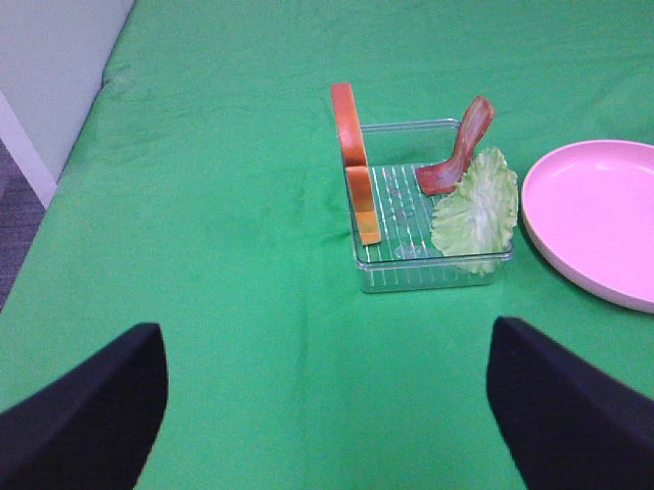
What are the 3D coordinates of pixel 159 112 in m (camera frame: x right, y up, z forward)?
(-0.213, 0.142, 0.655)

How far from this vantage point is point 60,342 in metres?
0.431

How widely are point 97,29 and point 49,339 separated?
0.476 m

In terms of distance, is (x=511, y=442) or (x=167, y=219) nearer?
(x=511, y=442)

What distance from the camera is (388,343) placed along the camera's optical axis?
16.57 inches

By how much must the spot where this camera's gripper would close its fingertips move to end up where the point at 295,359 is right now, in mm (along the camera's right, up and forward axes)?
(-24, -81, 293)

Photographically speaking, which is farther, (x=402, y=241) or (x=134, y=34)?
(x=134, y=34)

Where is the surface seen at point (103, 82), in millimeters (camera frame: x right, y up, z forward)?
(-308, 196, 709)

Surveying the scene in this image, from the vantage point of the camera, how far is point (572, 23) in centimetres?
78.0

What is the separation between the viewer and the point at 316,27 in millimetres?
800

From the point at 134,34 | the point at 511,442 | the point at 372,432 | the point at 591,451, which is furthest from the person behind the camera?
the point at 134,34

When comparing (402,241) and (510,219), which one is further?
(402,241)

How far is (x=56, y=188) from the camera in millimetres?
564

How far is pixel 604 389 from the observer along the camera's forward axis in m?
0.085

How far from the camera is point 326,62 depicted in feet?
2.385

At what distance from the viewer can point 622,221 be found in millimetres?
496

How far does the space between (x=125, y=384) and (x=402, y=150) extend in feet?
1.624

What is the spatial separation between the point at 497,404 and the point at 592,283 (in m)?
0.362

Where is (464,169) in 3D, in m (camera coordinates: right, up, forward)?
(0.144, 0.055, 0.523)

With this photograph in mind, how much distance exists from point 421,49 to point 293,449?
23.11 inches

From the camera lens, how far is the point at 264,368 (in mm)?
410

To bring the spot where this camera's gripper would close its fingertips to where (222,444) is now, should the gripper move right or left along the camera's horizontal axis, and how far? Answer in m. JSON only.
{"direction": "left", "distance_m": 0.075}

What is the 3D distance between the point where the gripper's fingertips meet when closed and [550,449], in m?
0.051

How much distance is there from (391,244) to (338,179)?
109mm

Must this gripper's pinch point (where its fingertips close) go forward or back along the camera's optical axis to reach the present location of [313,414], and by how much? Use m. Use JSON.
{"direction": "forward", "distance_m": 0.262}

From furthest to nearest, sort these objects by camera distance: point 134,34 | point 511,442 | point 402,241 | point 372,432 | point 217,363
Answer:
point 134,34
point 402,241
point 217,363
point 372,432
point 511,442

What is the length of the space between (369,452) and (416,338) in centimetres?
10.1
